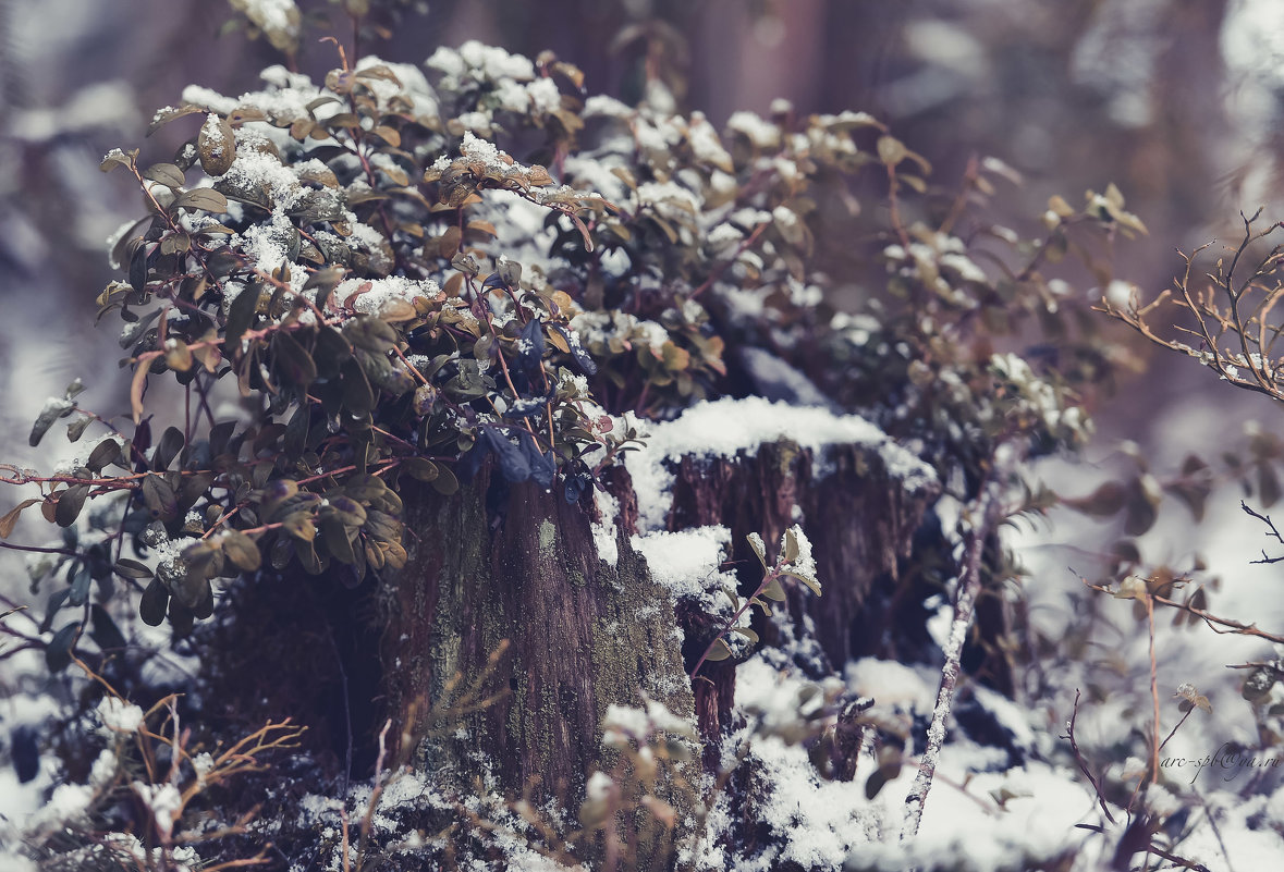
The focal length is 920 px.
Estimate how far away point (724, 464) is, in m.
0.369
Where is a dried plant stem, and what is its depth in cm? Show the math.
Pixel: (954, 651)
Opposite edges: (905, 838), (992, 481)
Apparent size = sqrt((992 - 905)^2 + (838 - 481)^2) = 367 px
Real size: about 15.0 cm
Depth = focal length * real size / apparent size = 920 * 15.0 / 367 = 37.6 cm
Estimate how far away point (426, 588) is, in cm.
33.6
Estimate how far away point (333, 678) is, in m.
0.366
